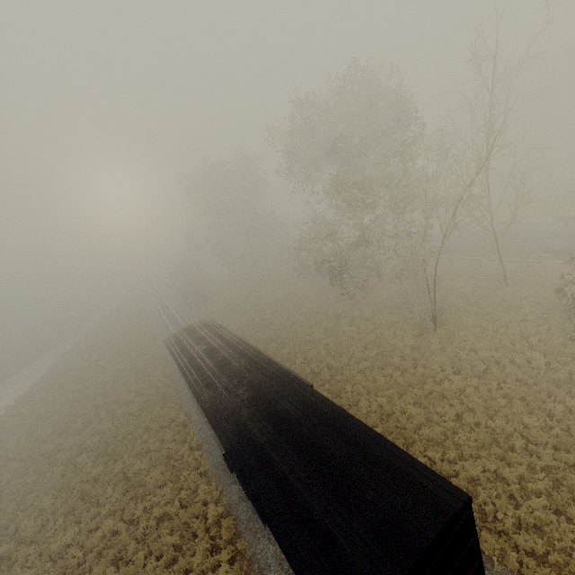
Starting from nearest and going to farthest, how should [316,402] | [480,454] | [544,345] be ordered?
[316,402]
[480,454]
[544,345]

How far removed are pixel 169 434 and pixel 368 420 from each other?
13.0 meters

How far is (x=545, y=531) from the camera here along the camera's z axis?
8938mm

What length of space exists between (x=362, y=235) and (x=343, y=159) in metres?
6.40

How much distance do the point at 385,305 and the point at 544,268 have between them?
11785mm

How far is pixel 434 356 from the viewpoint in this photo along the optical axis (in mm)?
17125

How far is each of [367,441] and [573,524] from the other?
25.0 feet

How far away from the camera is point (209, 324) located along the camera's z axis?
1931 centimetres

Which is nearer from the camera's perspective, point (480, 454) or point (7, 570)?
point (480, 454)

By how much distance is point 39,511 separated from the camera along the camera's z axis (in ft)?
54.0

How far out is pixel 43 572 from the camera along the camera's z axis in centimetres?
1309

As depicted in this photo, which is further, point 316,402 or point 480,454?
point 480,454

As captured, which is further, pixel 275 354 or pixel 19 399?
pixel 19 399

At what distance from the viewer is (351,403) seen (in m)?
16.1

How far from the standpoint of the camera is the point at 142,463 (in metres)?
17.0

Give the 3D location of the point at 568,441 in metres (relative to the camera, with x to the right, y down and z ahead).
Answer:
(10.55, 5.79, 10.80)

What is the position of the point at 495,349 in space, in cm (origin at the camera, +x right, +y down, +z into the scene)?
(1168, 351, 1614)

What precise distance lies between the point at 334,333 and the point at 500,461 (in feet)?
43.8

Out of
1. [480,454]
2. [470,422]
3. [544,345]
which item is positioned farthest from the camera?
[544,345]
